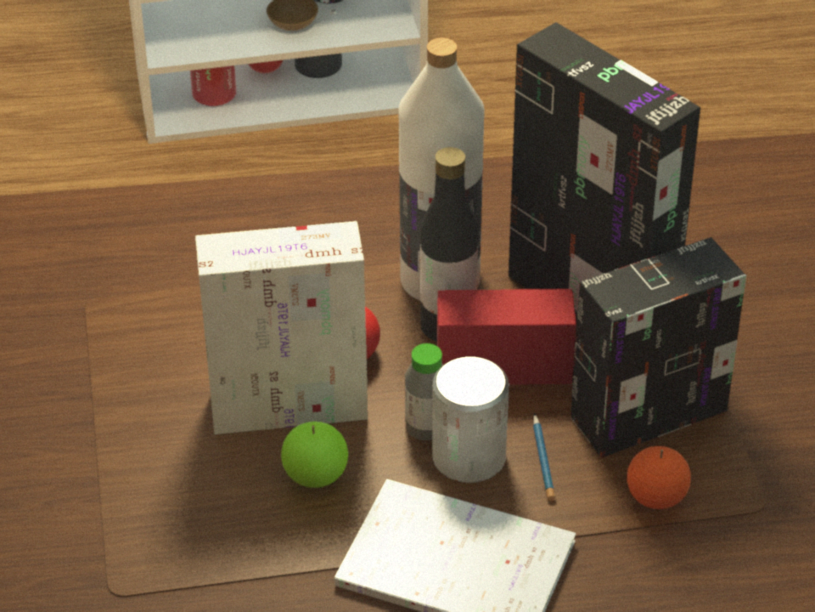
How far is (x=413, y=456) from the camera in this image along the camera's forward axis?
2121 mm

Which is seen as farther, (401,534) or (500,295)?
(500,295)

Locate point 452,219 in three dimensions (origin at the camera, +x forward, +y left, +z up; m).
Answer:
(2.136, -0.046, 0.088)

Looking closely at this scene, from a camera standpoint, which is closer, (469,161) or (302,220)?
(469,161)

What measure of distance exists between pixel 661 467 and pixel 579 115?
357mm

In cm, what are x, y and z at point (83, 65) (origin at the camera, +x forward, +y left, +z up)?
(398.5, 61.4, 45.6)

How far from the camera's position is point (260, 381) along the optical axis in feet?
6.894

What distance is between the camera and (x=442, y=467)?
2091mm

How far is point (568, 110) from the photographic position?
2.093 meters

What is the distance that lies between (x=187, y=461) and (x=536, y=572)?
379 millimetres

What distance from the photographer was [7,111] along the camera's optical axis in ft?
12.732

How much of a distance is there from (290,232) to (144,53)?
1.712 m

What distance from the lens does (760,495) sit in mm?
2081

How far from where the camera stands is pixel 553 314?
2.147 metres

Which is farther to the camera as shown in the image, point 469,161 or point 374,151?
point 374,151

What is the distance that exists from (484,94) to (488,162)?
1.462m

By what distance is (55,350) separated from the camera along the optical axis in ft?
7.345
